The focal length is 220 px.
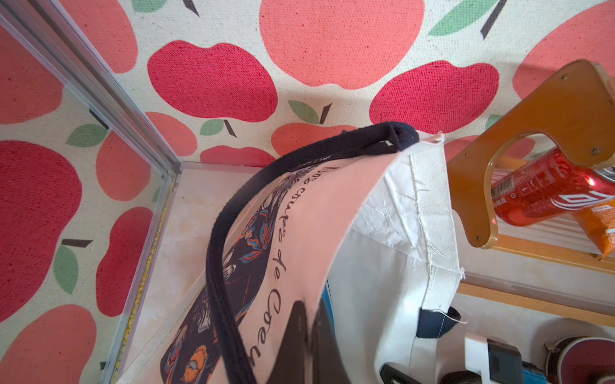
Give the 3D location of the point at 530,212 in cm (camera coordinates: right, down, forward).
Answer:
(27.7, 2.8, 26.3)

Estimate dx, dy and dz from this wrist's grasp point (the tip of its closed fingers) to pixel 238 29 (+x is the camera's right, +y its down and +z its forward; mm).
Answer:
(-77, -226, 159)

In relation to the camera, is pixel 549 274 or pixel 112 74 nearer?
pixel 112 74

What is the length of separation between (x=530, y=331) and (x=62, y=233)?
0.758 metres

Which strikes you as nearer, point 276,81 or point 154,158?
point 276,81

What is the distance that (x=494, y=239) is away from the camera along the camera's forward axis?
270 mm

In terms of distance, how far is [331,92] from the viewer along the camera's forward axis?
32.6 centimetres

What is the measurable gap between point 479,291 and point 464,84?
33.3 cm

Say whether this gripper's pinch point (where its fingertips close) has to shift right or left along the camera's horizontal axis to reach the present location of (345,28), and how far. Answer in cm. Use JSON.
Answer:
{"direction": "right", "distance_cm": 4.9}

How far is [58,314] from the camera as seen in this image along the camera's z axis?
285 millimetres

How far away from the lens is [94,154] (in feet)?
1.076

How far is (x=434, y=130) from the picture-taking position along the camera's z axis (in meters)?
0.389

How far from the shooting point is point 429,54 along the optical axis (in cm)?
27.5

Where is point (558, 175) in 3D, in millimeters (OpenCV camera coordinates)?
(264, -13, 223)

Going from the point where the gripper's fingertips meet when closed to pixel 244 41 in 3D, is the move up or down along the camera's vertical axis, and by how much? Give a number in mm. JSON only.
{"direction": "up", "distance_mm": 220}

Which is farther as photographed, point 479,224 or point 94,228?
point 94,228

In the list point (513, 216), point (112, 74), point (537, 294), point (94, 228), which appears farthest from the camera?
point (537, 294)

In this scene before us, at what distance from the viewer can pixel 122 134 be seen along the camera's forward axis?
0.372 metres

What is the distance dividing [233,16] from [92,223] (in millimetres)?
349

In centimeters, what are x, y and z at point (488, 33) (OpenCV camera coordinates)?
(21.7, -17.0, 25.2)

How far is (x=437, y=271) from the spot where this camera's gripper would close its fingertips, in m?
0.186

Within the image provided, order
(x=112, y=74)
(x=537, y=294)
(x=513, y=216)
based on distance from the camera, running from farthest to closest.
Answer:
1. (x=537, y=294)
2. (x=112, y=74)
3. (x=513, y=216)

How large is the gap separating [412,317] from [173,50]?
41.3 cm

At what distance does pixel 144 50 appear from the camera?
0.910 ft

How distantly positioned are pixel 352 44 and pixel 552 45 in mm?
244

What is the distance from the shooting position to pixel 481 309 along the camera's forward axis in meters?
0.396

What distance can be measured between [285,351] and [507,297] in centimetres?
50.6
